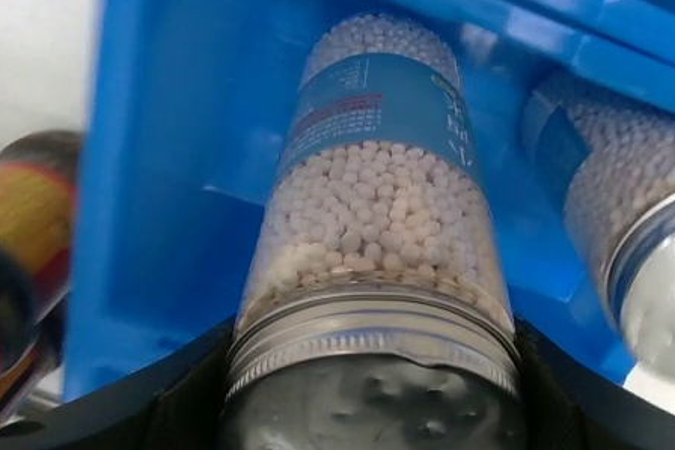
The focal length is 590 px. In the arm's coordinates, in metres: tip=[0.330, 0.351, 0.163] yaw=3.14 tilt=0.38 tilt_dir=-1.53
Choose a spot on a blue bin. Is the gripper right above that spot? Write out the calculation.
Blue bin: at (166, 66)
Spot straight below the gripper: (380, 321)
Error right in the image ≈ -0.070 m
Error up in the image ≈ 0.050 m
Image right, in the arm's axes = (cos(yaw), sin(yaw)) = (cos(3.14), sin(3.14)) = (-1.000, 0.002)
Image up, in the arm's axes = (-sin(yaw), cos(yaw)) = (-0.002, -1.000)
Move = error right × image right + error up × image up = -0.070 × (-1.000, 0.002) + 0.050 × (-0.002, -1.000) = (0.070, -0.050) m
Goal = tip + move = (0.330, 0.351) + (0.070, -0.050) = (0.400, 0.301) m
Distance to move = √(0.070² + (-0.050)²) = 0.086 m
Lined up (within 0.02 m)? 0.086 ≥ 0.02, so no
